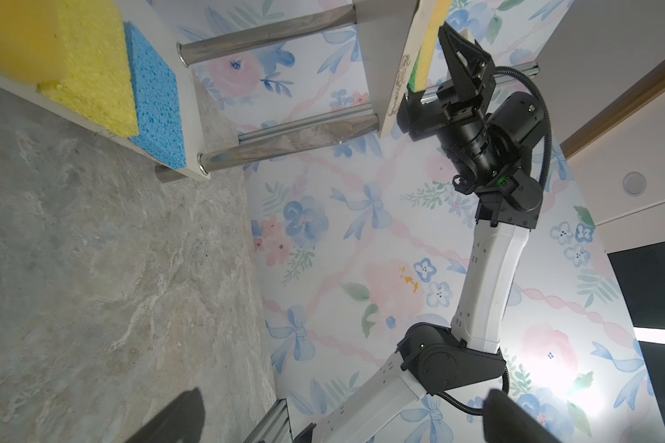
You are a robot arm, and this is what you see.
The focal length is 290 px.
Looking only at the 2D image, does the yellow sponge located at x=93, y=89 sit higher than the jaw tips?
Yes.
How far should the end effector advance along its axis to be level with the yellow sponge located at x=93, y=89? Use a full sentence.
The forward offset of the yellow sponge located at x=93, y=89 from the gripper's fingertips along the gripper's pointing direction is 7.7 inches.
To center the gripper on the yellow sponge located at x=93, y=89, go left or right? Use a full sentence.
With the gripper as reference, the yellow sponge located at x=93, y=89 sits to the left.
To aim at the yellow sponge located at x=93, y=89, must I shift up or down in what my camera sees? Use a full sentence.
The gripper, to aim squarely at the yellow sponge located at x=93, y=89, must move in the image up.
